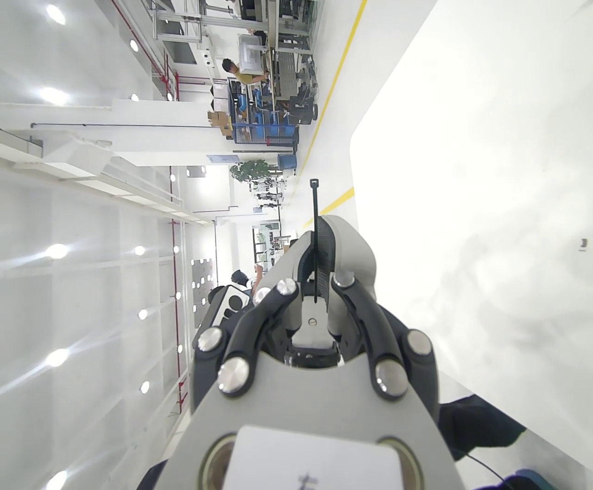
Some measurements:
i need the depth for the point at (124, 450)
394.8 centimeters.
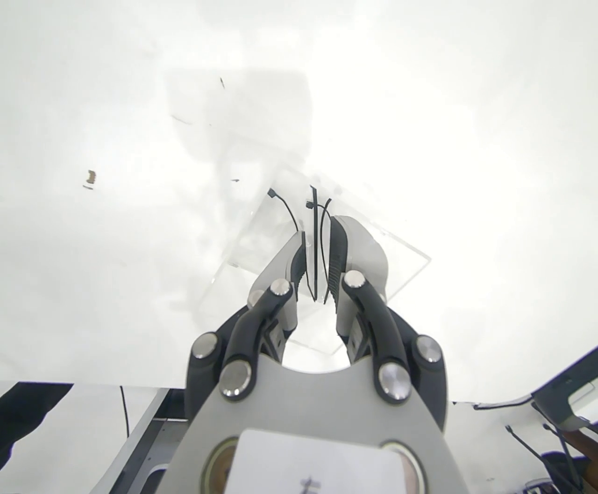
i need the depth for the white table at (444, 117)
11.7 centimeters.
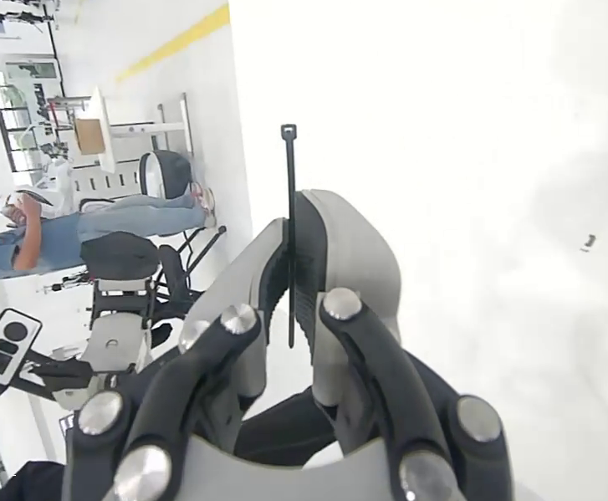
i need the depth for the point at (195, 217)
259.8 centimeters.
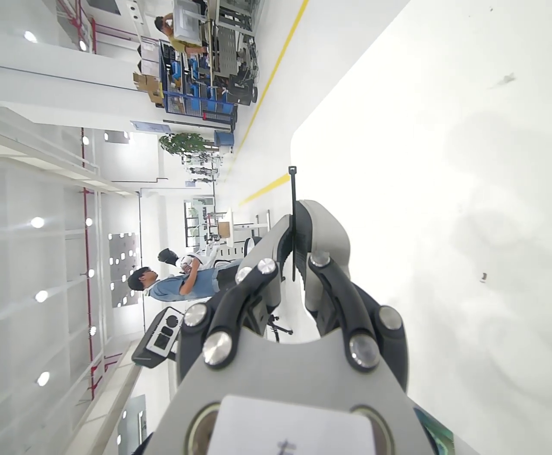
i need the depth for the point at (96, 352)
501.2 centimeters.
